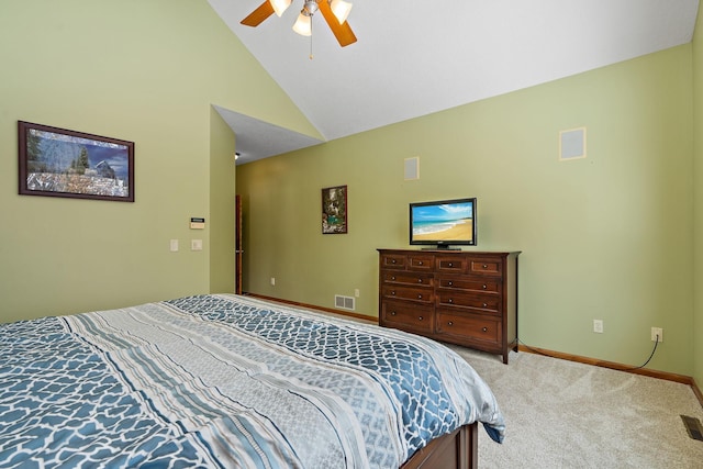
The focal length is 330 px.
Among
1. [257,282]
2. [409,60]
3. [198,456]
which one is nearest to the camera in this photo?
[198,456]

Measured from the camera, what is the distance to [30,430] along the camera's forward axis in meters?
0.70

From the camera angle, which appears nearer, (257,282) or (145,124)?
(145,124)

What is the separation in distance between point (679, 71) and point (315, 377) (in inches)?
141

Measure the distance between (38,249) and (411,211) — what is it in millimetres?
3280

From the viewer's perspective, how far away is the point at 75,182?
2598 mm

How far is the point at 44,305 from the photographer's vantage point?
246 cm

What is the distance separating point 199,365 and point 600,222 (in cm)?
330

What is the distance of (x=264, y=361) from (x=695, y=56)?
142 inches

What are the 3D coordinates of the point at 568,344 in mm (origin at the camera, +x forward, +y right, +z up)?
(3061, 2014, -1020)

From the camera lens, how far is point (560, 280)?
3.10m

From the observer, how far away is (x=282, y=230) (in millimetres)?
5492

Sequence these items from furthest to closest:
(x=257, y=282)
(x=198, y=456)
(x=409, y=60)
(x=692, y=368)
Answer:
(x=257, y=282) → (x=409, y=60) → (x=692, y=368) → (x=198, y=456)

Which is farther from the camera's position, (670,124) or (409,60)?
(409,60)

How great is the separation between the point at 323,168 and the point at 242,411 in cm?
438

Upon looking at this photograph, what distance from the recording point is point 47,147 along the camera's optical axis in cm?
247

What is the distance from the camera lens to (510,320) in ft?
10.2

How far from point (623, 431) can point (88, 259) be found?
3.91m

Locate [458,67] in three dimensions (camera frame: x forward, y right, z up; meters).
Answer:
(3.29, 1.07, 1.66)

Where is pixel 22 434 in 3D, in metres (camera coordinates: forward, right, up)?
(0.68, -0.68, -0.41)

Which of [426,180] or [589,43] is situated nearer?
[589,43]

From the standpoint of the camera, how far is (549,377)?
8.75 ft

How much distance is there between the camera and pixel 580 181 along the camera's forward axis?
2.99m
